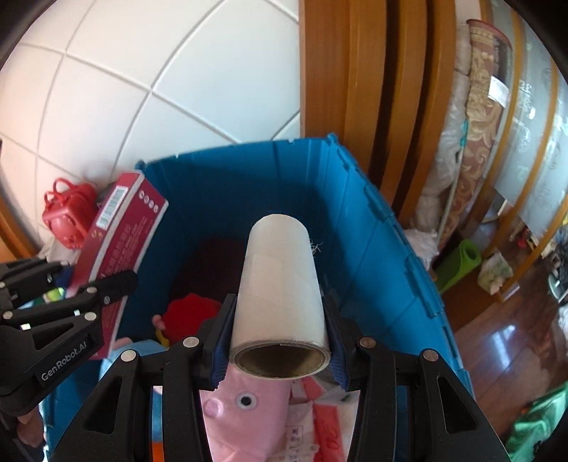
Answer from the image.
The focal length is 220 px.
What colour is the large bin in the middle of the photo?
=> The bin is blue.
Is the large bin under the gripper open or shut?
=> Open
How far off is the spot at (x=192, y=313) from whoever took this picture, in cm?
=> 28.1 cm
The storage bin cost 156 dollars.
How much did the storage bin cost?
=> The storage bin cost 156 dollars.
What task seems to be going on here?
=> Moving items into or out of a bin
